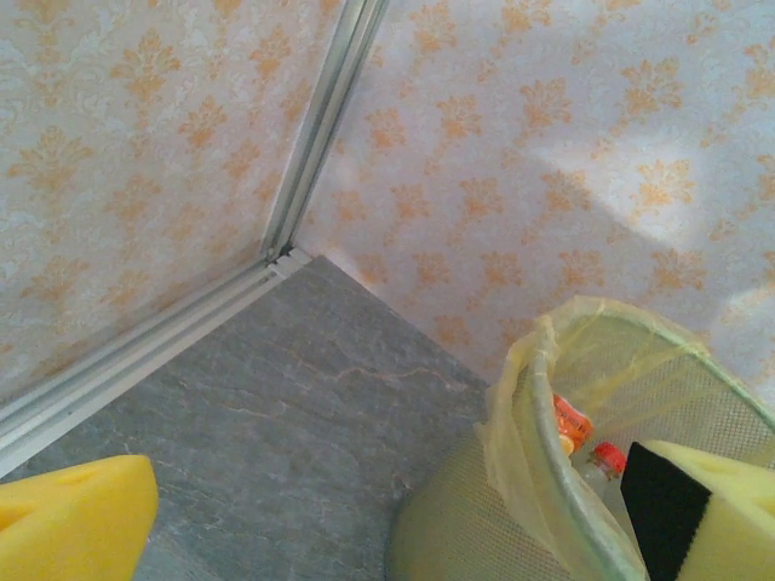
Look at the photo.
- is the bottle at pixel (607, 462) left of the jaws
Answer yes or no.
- no
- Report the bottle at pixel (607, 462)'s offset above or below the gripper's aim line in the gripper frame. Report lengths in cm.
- down 27.3 centimetres
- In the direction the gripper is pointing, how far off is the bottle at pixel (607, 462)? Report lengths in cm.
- about 27.0 centimetres
